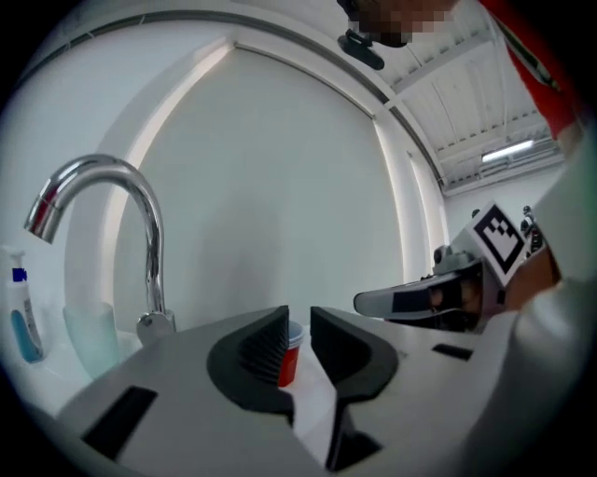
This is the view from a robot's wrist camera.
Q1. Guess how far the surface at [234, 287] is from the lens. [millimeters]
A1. Estimated at 357 millimeters.

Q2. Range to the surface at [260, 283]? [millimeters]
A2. 396 millimeters.

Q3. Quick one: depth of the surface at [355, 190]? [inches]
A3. The depth is 27.8 inches.

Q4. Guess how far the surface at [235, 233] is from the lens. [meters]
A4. Roughly 0.380 meters.

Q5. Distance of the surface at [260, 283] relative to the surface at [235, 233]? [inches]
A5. Somewhere around 6.4 inches.

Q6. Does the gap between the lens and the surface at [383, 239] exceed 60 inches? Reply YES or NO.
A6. NO.

